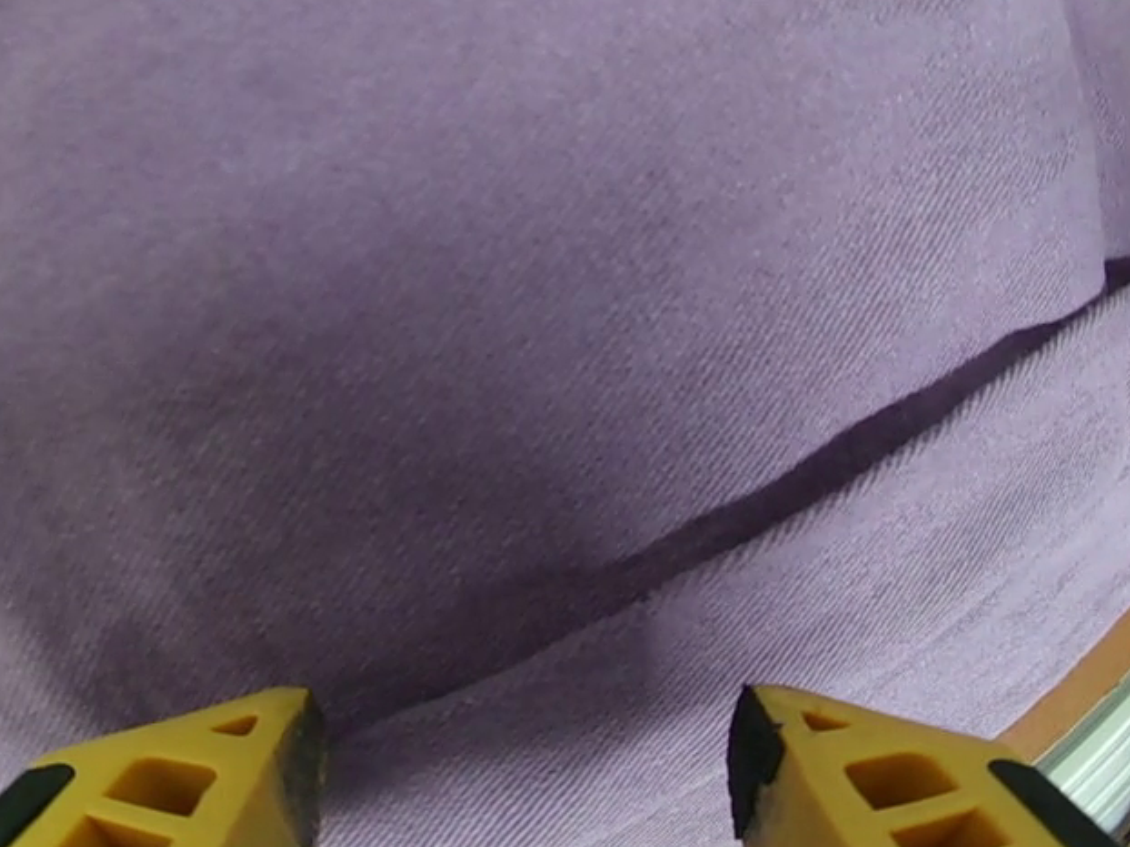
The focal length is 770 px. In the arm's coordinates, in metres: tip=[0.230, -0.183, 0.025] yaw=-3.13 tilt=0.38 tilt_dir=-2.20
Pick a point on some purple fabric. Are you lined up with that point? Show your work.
Purple fabric: at (520, 262)
Where the gripper would land: (534, 657)
Offset right in the image: about -0.001 m
Offset up in the image: about 0.056 m
Image right, in the arm's axes = (cos(yaw), sin(yaw)) = (cos(-3.13), sin(-3.13)) = (-1.000, -0.012)
Image up, in the arm's axes = (-sin(yaw), cos(yaw)) = (0.012, -1.000)
Move = offset right * image right + offset up * image up = -0.001 * (-1.000, -0.012) + 0.056 * (0.012, -1.000) = (0.002, -0.056) m
New position = tip + move = (0.230, -0.183) + (0.002, -0.056) = (0.232, -0.239) m
Length of the move = sqrt(0.002^2 + (-0.056)^2) = 0.056 m
Lined up (within 0.02 m)? 0.056 >= 0.02, so no
